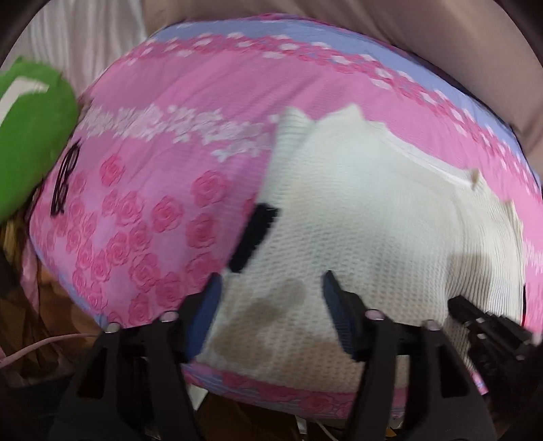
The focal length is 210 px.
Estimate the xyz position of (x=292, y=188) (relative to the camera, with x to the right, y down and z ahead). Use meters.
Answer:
(0.015, -0.024, 0.152)

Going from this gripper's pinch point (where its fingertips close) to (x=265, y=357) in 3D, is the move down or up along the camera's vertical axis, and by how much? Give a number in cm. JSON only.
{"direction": "down", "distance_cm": 5.3}

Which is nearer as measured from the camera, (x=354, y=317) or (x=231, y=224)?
(x=354, y=317)

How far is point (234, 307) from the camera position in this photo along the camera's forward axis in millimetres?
123

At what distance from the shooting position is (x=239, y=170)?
0.200 m

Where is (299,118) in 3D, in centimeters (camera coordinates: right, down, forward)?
(2.8, -9.8, 18.3)

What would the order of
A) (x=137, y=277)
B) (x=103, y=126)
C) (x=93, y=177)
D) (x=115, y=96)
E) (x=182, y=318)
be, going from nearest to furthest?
(x=182, y=318), (x=137, y=277), (x=93, y=177), (x=103, y=126), (x=115, y=96)

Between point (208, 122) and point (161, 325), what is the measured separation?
0.224m

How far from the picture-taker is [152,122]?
0.219 m

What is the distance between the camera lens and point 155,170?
0.199m

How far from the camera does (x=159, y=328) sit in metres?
0.064

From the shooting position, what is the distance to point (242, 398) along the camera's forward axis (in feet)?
0.433

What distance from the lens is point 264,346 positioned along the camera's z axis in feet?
0.379

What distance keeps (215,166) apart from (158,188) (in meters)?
0.064

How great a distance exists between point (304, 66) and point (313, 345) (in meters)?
0.371

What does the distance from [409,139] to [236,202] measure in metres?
0.247

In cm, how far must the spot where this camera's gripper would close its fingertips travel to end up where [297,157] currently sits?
9.3

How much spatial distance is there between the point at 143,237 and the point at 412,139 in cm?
35.3

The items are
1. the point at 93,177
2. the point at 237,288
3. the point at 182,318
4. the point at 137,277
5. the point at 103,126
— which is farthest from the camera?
the point at 103,126

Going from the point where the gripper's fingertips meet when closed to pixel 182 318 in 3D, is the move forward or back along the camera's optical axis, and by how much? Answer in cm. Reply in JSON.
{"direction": "back", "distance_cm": 5.9}

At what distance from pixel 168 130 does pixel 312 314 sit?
24.8 cm

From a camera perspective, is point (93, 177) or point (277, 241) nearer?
point (277, 241)

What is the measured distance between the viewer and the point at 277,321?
12.1cm

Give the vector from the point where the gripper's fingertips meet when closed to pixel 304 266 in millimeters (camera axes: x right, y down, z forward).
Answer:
(22, -5, 2)

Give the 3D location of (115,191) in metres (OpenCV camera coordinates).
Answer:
(-0.178, -0.034, 0.188)

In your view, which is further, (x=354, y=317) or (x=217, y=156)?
(x=217, y=156)

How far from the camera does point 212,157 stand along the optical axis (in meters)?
0.205
